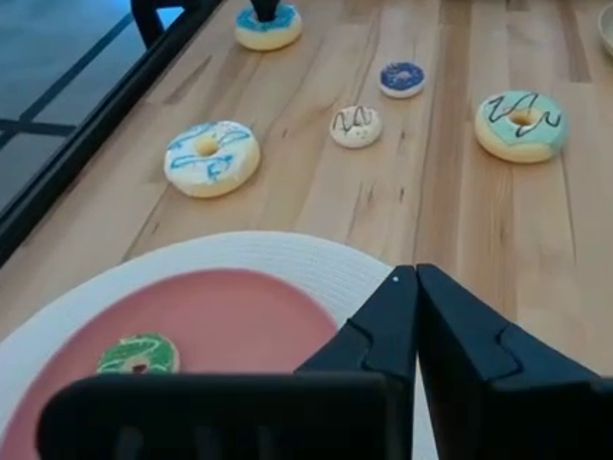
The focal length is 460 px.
Operator: As seen in the photo, which lies farther from the camera: the tiny green donut located at [142, 353] or the tiny pale donut located at [520, 119]?
Robot: The tiny pale donut.
Operator: how wide would u say the tiny pale donut located at [520, 119] is
Give it in centimeters.
Robot: 8.1 cm.
Operator: How far from the camera would you say the pink plate is, in centimeters?
Robot: 30.3 cm.
